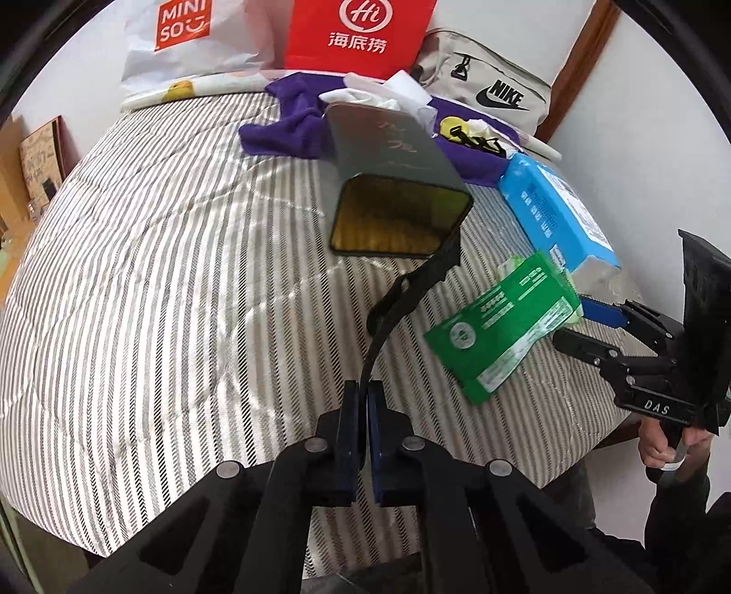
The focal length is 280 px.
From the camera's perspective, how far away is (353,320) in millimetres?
158

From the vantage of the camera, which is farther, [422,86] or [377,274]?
[422,86]

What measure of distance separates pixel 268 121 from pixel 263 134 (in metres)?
0.096

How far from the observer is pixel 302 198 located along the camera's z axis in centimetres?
19.5

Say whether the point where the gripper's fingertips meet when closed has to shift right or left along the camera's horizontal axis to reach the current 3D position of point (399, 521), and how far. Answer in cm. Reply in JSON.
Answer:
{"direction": "right", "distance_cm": 1.9}

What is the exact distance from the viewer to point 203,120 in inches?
9.20

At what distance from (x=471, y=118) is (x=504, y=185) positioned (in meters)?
0.206

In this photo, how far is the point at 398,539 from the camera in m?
0.105

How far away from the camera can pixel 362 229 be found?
0.519 ft

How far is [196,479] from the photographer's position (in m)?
0.097

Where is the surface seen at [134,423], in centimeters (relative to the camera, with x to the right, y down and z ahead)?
(-11.3, 5.3, 9.8)

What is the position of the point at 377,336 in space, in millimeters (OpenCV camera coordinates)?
(8, 9, 133)

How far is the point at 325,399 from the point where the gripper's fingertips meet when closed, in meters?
0.018

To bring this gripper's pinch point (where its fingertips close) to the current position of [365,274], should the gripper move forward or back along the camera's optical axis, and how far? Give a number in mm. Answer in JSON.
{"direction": "forward", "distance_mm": 42}

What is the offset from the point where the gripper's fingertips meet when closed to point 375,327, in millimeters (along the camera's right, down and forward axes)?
(8, -29, 22)

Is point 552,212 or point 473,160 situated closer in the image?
point 552,212

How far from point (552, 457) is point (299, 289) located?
20.2 cm

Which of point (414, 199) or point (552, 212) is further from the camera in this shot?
point (552, 212)

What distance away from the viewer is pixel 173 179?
0.178 meters

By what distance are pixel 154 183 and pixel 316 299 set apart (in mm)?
185

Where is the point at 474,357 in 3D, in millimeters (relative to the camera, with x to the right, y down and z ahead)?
(69, 24, 160)

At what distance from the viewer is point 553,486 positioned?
0.437ft

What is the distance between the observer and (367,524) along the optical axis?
0.349ft

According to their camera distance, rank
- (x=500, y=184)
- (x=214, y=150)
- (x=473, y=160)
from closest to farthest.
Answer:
(x=214, y=150) < (x=473, y=160) < (x=500, y=184)

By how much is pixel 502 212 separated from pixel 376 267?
19.1 cm

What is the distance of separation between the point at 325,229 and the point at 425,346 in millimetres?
101

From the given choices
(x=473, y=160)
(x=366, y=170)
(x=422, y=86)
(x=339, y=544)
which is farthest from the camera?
(x=422, y=86)
